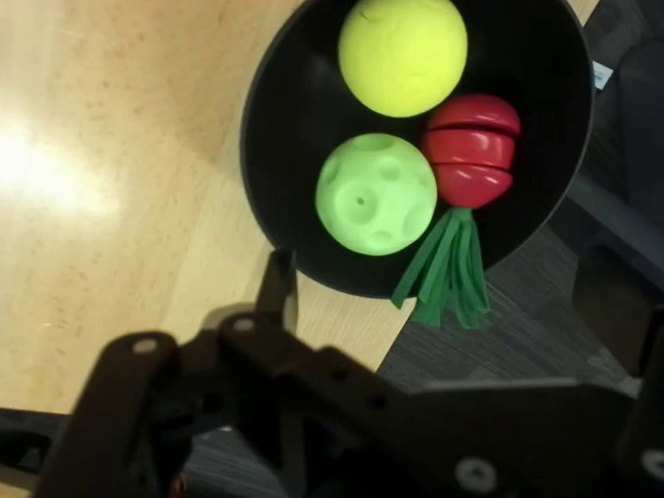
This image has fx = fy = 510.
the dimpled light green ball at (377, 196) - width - 6.0 cm
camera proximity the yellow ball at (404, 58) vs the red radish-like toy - the yellow ball
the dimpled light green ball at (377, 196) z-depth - 24.2 cm
